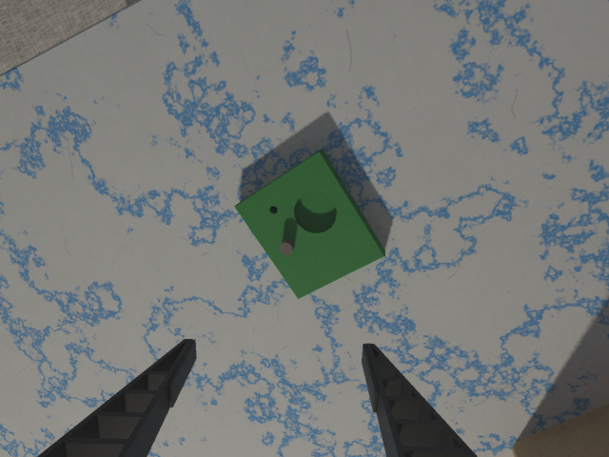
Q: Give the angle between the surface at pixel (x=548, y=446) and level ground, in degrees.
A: 90 deg.
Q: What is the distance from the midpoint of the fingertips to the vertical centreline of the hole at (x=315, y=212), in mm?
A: 37 mm.
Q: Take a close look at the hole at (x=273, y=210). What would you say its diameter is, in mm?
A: 5 mm.
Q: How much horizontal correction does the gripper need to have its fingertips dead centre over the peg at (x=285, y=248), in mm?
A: 22 mm.
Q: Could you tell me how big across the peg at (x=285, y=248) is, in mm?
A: 9 mm.
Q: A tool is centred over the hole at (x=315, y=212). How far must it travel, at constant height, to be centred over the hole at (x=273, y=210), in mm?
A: 26 mm.
